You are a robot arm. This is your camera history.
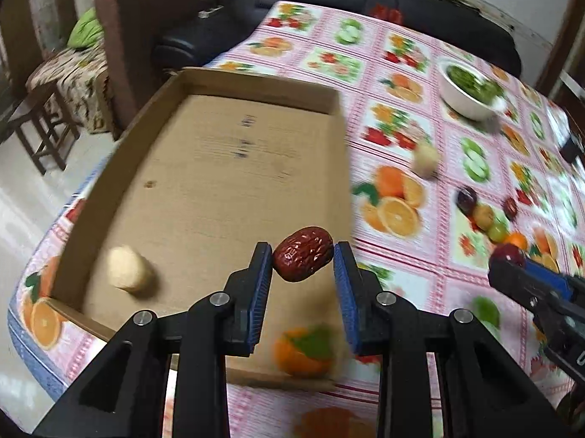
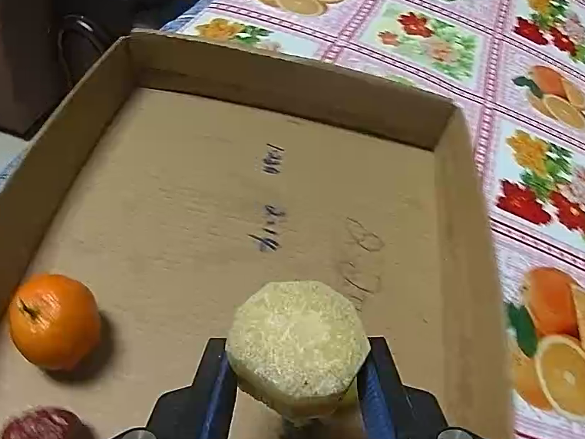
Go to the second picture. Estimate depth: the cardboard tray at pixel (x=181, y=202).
It's roughly 225 millimetres from the lens.

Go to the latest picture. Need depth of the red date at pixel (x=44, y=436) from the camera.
It's roughly 132 millimetres from the lens.

